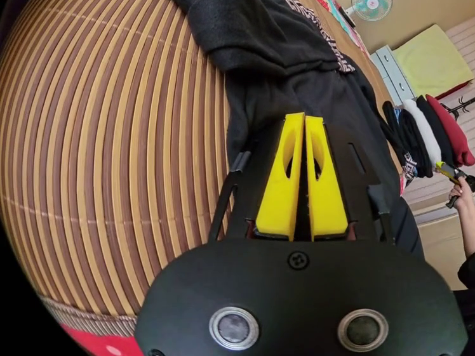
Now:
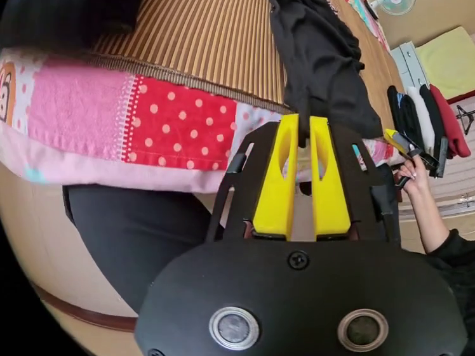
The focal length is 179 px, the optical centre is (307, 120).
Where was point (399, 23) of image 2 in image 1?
[376, 29]
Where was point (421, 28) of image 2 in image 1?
[397, 31]
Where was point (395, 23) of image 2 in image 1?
[371, 29]
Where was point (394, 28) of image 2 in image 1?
[370, 34]
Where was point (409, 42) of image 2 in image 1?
[386, 46]
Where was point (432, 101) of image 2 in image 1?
[432, 114]
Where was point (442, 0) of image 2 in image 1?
[417, 0]
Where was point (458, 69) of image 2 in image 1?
[437, 68]
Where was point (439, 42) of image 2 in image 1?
[416, 43]
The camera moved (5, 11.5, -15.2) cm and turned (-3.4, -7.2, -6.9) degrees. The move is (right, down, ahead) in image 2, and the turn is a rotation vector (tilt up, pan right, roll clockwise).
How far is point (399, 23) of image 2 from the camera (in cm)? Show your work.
In image 1: (376, 29)
Lens distortion: too large to triangulate
Depth by eye: about 217.9 cm
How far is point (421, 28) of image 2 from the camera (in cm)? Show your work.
In image 1: (397, 31)
Lens distortion: too large to triangulate
Depth by eye: about 223.0 cm
